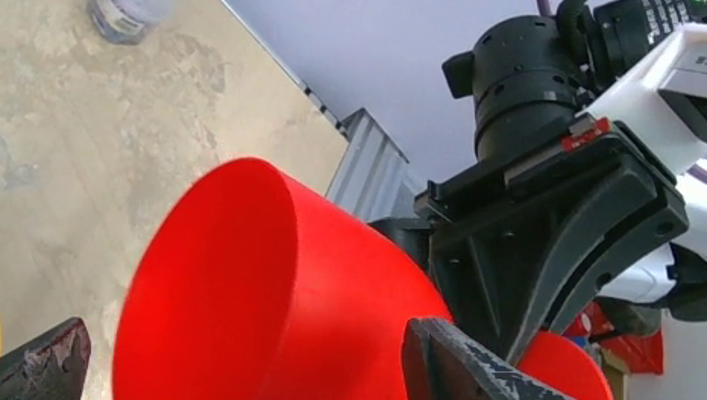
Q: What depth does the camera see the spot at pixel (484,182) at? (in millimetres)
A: 303 mm
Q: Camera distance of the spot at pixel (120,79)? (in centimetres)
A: 58.0 cm
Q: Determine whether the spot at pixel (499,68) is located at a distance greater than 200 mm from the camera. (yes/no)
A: yes
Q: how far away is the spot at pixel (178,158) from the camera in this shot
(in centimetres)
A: 59.7 cm
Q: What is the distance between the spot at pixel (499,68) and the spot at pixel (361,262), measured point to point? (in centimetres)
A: 21.7 cm
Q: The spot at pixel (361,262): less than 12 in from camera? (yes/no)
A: yes
